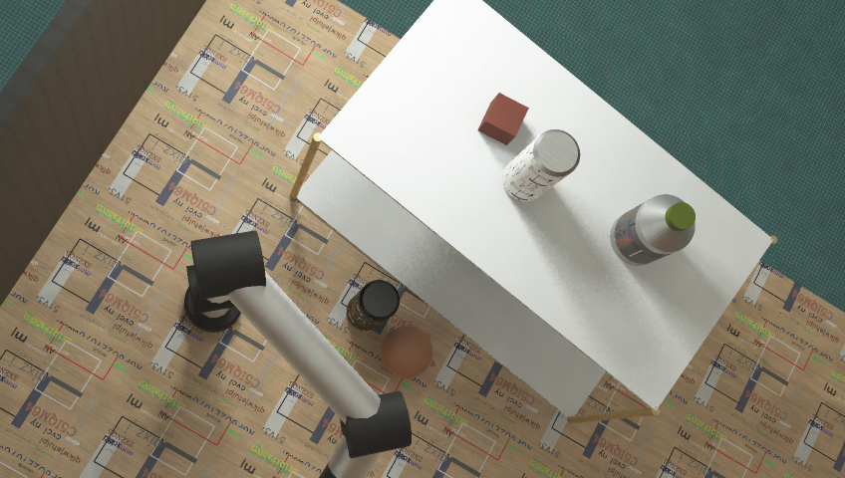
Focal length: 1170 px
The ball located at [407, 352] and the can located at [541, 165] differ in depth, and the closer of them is the can.
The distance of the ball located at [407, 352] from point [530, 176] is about thirty-eight centimetres.
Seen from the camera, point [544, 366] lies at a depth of one hundred sixty-eight centimetres.
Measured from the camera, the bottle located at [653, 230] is one hundred thirty centimetres away.
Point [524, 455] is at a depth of one hundred sixty-five centimetres.
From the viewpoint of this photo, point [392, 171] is one hundred thirty-six centimetres away.
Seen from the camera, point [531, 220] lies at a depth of one hundred thirty-eight centimetres.
